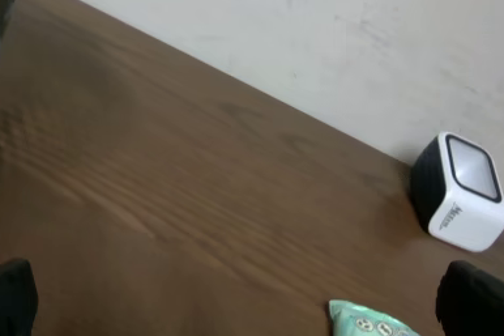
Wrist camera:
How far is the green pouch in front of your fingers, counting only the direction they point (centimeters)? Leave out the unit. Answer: 13.0
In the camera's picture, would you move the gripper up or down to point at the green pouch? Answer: down
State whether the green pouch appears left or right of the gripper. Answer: right
